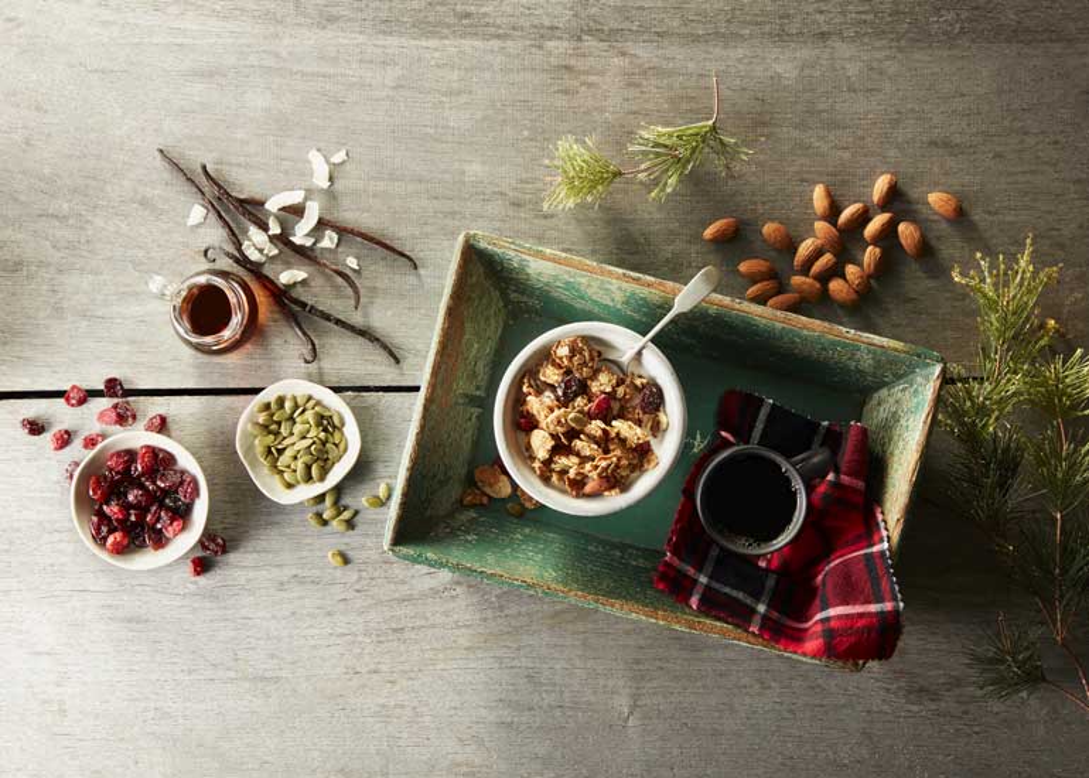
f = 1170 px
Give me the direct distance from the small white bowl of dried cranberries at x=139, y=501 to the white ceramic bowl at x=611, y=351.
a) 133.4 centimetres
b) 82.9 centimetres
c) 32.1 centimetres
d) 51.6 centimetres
c
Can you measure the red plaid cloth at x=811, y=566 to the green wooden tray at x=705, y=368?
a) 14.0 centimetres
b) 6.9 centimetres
a
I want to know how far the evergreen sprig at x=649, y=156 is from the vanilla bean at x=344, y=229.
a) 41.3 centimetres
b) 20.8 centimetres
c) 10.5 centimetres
b
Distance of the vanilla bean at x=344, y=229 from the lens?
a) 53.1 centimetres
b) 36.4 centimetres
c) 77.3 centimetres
c
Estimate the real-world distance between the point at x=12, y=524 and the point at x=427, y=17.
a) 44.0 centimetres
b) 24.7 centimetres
a
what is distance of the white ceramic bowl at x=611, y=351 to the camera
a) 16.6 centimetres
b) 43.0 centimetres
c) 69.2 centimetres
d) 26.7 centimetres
c
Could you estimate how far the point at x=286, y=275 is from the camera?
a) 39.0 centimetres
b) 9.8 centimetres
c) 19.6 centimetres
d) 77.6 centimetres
d
